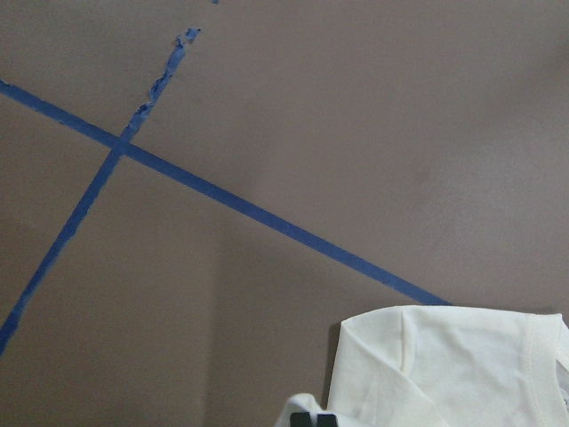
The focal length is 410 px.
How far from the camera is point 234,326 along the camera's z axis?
0.298m

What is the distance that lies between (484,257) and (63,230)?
1.045 feet

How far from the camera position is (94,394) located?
0.919 feet

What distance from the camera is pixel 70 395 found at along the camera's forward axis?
0.278 m

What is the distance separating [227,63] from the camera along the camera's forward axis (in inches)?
13.26

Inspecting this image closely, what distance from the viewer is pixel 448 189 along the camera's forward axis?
33.4 cm

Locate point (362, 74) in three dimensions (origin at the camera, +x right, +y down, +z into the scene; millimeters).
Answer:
(65, -119, 347)

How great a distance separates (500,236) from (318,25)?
230mm

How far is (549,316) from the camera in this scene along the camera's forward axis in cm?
31.6

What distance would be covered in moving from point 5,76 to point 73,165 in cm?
9.2

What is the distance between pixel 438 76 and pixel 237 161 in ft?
0.615

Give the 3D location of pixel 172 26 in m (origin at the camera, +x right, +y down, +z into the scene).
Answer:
(-0.093, -0.156, 0.339)

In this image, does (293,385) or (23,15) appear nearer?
(293,385)

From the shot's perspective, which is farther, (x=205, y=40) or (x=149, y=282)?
(x=205, y=40)

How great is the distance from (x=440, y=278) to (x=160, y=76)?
0.272m

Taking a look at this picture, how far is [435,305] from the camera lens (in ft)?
1.031

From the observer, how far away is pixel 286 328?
301mm

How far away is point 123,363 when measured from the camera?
28.6 centimetres

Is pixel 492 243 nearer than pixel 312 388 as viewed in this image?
No

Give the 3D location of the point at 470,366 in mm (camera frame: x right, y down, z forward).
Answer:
(135, 109, 300)

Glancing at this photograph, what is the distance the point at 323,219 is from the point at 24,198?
0.221 metres
